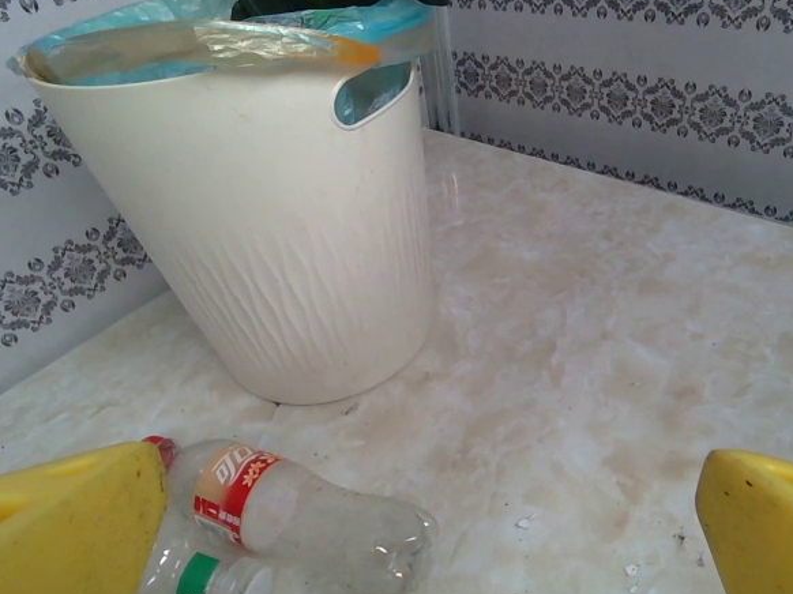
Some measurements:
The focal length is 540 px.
Going 10 centimetres along the direction the fingers point: short of the bin at (x=260, y=233) still? Yes.
Going 20 centimetres along the direction the fingers point: short of the green-label bottle at (x=205, y=578) still? No.
Camera view: the bin at (x=260, y=233) left or right of the gripper? Left.
Side of the green-label bottle at (x=205, y=578) with respect to the end effector: left or right? Left.
Seen from my wrist camera, is the green-label bottle at (x=205, y=578) above or below my line, and how far? Say it as you would aloud. Twenty-four centimetres down.
